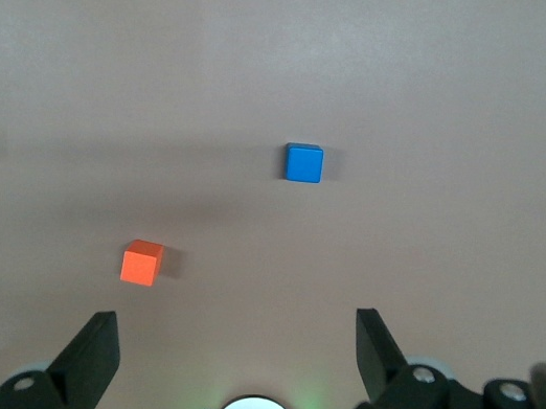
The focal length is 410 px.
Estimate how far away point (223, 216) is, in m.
0.654
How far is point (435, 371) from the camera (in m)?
0.103
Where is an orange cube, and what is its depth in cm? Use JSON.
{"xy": [141, 262], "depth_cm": 61.9}
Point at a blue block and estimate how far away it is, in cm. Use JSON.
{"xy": [304, 157], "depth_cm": 58.3}
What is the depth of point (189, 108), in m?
0.619
